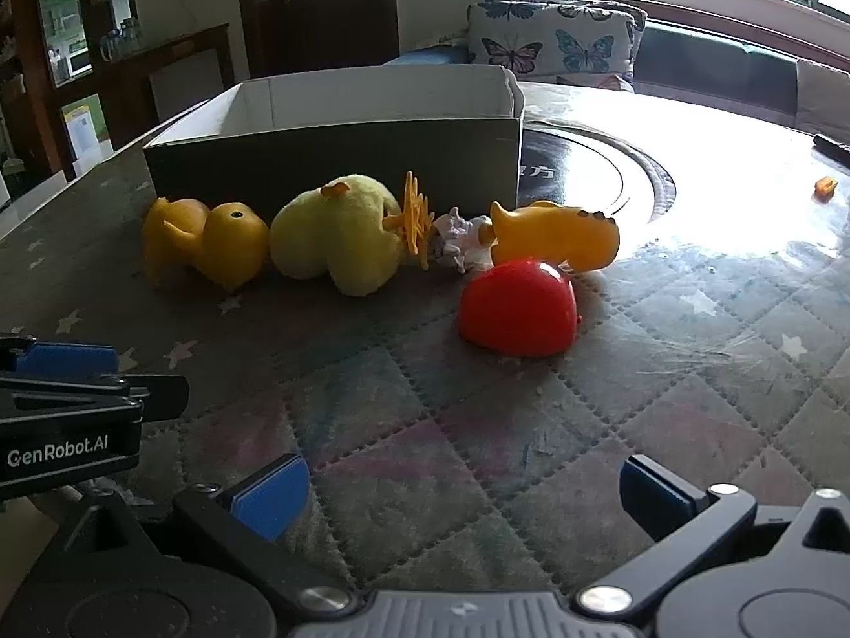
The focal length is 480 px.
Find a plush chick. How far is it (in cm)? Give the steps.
Pixel: (329, 228)
Opposite edges: (327, 272), (357, 175)
Apparent size = sqrt((357 - 327)^2 + (272 - 175)^2) = 102 px
Physical size ≈ 5.3 cm
Depth = focal length * physical size / apparent size = 480 * 5.3 / 102 = 24.9 cm
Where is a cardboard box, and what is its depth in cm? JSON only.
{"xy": [268, 141], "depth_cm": 27.9}
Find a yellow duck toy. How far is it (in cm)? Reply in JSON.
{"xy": [225, 240], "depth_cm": 23.9}
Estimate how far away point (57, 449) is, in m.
0.082
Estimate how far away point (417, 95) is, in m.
0.430
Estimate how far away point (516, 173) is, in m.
0.302
